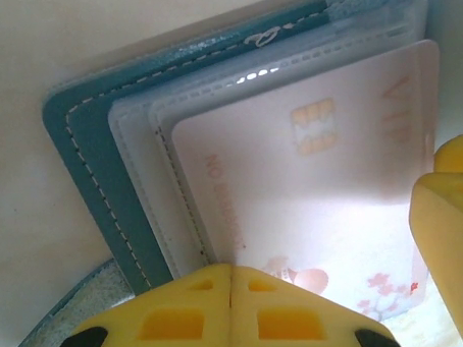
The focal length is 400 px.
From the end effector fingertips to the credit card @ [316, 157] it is 3.6 cm.
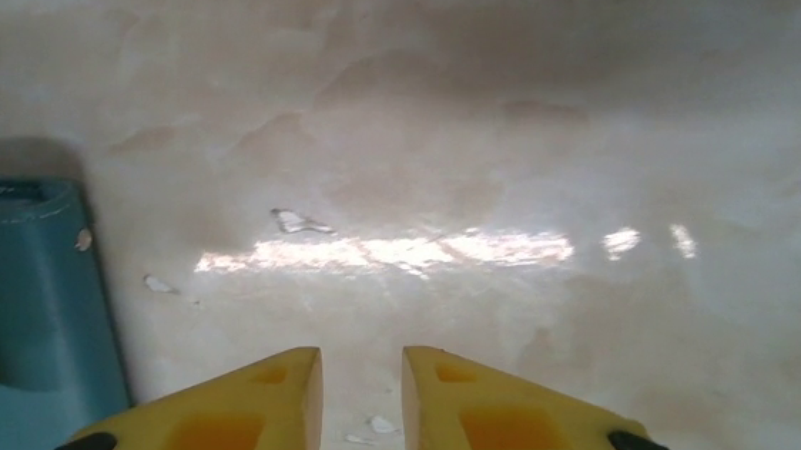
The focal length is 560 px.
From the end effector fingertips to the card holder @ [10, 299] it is 11.6 cm.
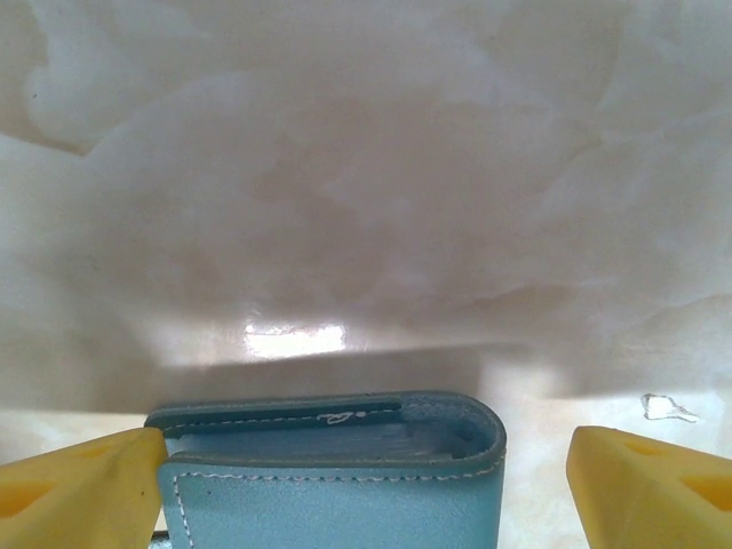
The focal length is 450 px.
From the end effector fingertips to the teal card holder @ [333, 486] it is 1.1 cm.
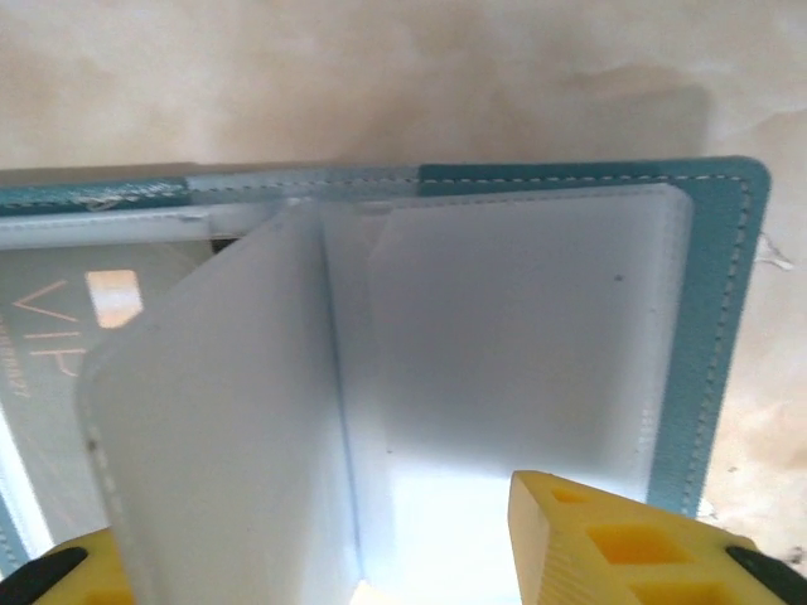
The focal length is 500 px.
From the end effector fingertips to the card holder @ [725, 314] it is 7.4 cm.
